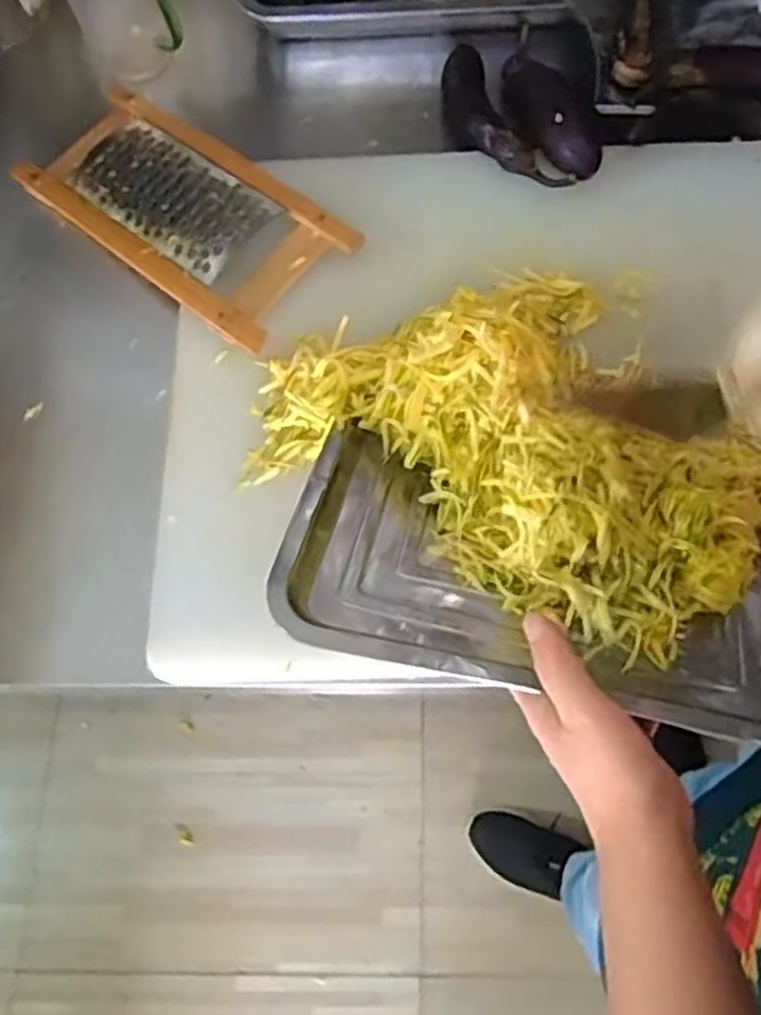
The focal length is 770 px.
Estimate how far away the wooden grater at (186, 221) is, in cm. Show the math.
Endpoints: (12, 169), (262, 350)
Physical size ≈ 24.1 cm
Size in the image = √((262 - 12)² + (350 - 169)²) = 309 px
Distance = focal length × physical size / size in the image = 770 × 24.1 / 309 = 60.1 cm
